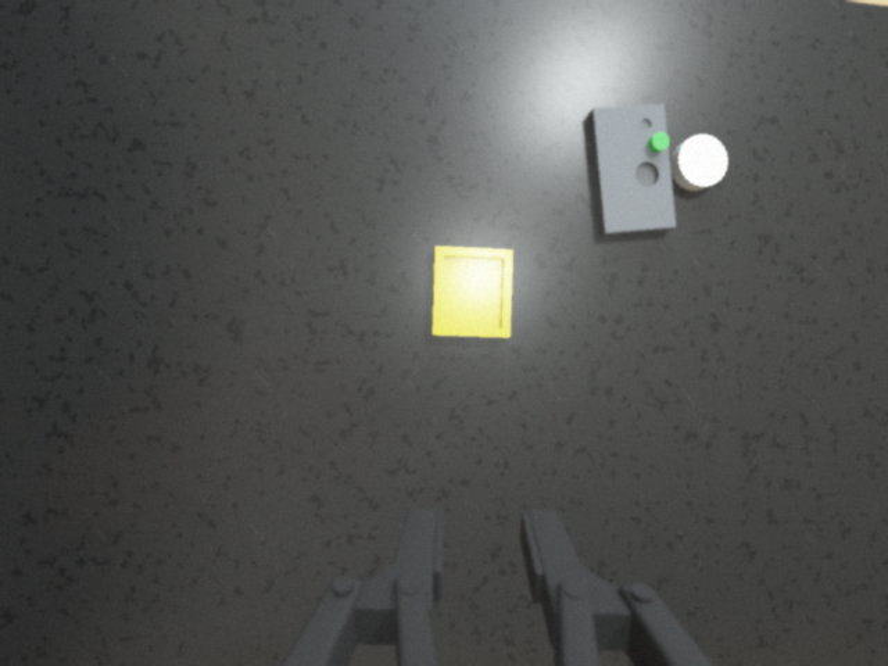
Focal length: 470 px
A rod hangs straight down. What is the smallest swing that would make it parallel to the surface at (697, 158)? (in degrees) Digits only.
90

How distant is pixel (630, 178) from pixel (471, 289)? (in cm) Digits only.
20.4

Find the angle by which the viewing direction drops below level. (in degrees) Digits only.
84

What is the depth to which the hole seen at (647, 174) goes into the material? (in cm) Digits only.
0.6

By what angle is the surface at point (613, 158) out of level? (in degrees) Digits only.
0

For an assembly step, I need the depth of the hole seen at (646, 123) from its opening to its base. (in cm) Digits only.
0.3

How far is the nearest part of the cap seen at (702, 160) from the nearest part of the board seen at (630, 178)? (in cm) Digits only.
0.8

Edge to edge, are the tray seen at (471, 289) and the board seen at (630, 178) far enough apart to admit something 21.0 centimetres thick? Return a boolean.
False

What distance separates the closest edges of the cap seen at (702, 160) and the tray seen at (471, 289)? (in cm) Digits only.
20.1

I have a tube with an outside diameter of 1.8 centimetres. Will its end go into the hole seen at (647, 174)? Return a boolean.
True

